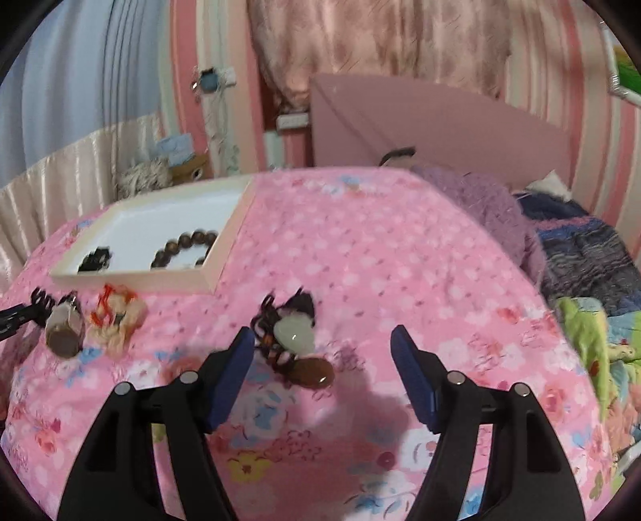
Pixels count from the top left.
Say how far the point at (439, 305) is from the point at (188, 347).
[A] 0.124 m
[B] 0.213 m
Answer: [B]
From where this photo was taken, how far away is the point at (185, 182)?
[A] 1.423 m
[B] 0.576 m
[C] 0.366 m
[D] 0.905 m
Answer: [D]
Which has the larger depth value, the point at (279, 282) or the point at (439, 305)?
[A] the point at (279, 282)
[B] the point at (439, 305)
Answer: [A]
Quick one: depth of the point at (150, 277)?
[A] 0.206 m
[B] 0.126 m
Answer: [A]
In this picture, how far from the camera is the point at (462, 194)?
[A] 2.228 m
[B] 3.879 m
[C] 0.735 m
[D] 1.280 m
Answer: [C]
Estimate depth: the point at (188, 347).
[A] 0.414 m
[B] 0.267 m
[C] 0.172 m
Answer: [C]
